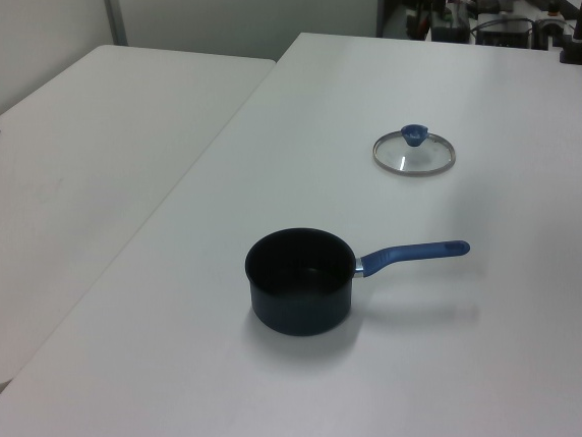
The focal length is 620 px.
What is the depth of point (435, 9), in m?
1.123
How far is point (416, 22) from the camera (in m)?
1.057
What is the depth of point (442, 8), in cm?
111.5
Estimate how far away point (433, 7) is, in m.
1.124
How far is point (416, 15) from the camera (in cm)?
104.9
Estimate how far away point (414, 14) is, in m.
1.044
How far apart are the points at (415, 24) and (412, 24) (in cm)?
0.7
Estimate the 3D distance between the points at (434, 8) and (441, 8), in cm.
1.2
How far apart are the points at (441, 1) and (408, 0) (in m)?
0.120
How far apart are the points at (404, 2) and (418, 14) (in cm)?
3.8
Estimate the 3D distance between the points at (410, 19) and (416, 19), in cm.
1.0
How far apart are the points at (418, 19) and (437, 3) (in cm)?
9.4
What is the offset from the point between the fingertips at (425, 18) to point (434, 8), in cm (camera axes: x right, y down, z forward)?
2.3, -2.6, 2.6
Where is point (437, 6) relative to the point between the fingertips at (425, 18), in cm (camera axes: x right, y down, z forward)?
2.6, -2.8, 2.2
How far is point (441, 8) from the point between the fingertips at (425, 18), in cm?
4.4
